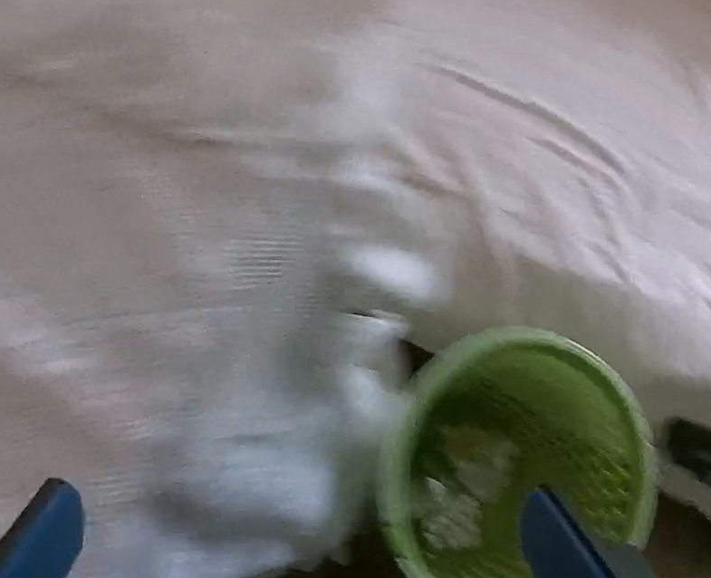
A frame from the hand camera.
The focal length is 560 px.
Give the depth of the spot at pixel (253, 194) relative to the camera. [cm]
19.3 cm.
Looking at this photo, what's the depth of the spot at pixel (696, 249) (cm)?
58.9 cm.
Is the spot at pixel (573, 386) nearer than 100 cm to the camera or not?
Yes.
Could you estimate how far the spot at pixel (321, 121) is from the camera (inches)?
8.1 in.
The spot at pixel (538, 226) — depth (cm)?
56.4 cm.
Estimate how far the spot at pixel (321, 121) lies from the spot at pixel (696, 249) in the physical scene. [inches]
22.6 in.
